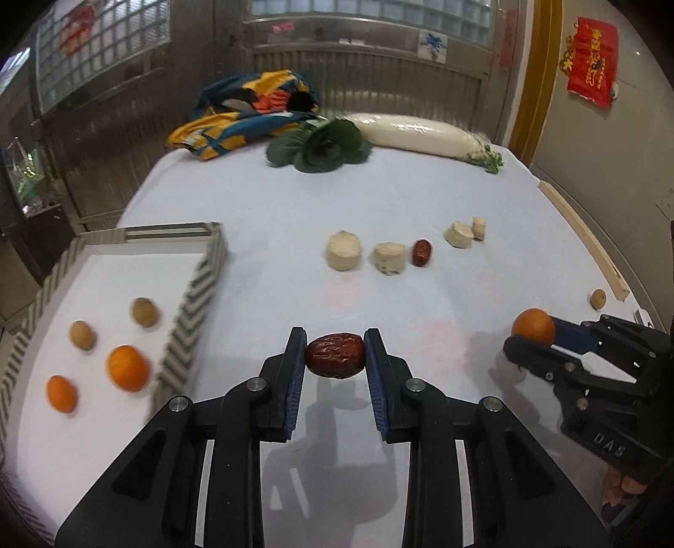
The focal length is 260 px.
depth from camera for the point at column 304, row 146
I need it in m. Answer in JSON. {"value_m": 0.33}
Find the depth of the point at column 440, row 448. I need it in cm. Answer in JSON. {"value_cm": 5}
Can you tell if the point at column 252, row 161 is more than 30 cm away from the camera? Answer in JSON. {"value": true}
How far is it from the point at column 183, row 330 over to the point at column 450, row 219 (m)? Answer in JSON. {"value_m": 0.30}
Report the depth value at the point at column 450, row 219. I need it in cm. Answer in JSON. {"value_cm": 29}
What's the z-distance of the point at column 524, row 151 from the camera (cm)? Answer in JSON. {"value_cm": 58}
